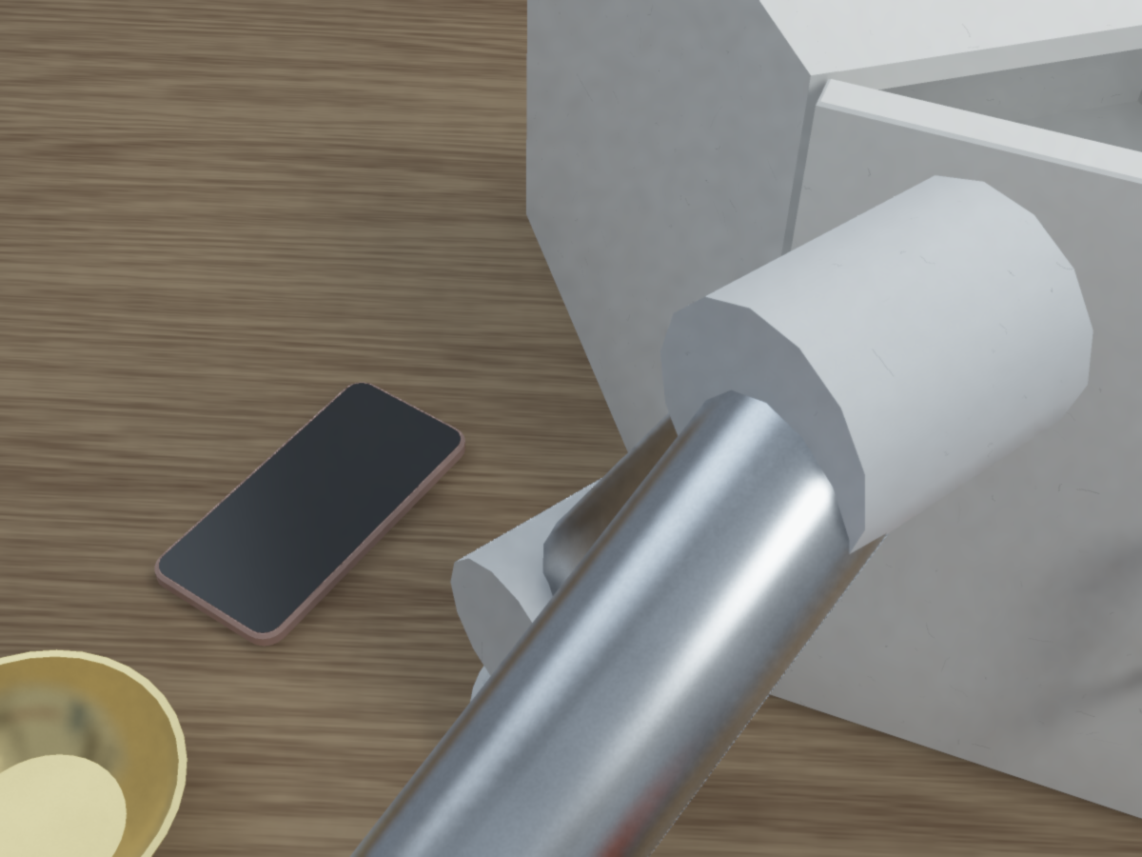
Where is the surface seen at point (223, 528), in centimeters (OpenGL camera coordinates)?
(-15.7, -4.5, -69.3)

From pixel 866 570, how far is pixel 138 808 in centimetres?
29.5

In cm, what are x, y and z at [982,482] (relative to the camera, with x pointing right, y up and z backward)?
(13.8, -1.8, -51.6)

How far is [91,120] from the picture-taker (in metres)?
0.910

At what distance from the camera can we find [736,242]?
0.535 meters

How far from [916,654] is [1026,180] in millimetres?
225

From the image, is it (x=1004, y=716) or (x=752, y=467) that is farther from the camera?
(x=1004, y=716)

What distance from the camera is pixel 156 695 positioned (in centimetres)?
59.9

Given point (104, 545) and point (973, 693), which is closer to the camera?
point (973, 693)

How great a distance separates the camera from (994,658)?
0.577 meters

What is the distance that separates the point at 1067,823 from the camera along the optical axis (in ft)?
2.008

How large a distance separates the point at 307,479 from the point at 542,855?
423mm

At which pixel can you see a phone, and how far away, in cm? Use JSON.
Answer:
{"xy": [309, 512], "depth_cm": 70.0}

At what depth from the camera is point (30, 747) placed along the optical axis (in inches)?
24.23

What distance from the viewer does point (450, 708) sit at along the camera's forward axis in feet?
2.102

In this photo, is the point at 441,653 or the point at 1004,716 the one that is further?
the point at 441,653

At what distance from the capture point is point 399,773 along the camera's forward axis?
61.9 cm

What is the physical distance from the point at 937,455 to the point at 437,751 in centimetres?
12.6
